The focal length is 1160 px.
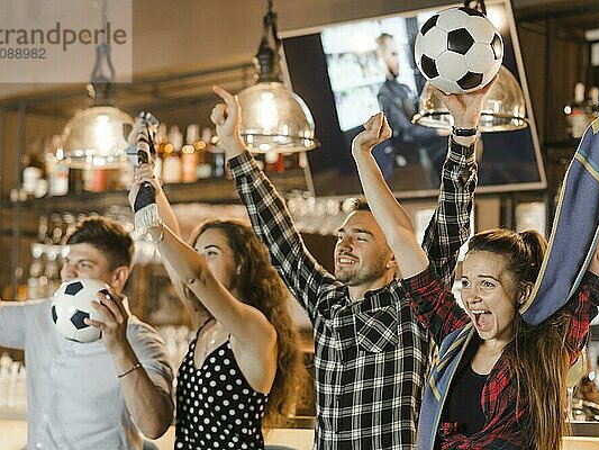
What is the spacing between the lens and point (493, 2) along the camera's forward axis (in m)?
4.51

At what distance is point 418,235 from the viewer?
17.7 ft

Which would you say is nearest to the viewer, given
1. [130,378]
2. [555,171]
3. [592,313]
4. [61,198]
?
[592,313]

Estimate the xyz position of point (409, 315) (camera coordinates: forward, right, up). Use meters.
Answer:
(2.81, 0.27, -0.22)

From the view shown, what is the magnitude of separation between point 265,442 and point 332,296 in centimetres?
62

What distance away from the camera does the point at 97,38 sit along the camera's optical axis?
19.2ft

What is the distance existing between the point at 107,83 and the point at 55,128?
109 inches

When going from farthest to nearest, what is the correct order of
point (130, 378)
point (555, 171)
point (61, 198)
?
1. point (61, 198)
2. point (555, 171)
3. point (130, 378)

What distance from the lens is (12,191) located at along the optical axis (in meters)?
6.41

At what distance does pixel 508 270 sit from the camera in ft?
7.88

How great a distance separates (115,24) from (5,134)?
1.05 m

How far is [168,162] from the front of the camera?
233 inches

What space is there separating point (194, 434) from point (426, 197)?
93.8 inches

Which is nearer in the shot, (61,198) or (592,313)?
(592,313)

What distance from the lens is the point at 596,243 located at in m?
2.33

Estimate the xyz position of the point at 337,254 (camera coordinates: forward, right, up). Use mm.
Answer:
(2894, 95, -74)

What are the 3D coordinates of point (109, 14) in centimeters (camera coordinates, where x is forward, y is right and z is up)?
(595, -97, 108)

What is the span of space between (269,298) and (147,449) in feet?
1.90

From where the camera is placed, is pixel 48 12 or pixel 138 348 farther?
pixel 48 12

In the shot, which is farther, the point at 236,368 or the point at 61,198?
the point at 61,198

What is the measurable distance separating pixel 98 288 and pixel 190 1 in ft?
10.4

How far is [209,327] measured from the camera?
3.14 m

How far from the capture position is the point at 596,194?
7.66 ft
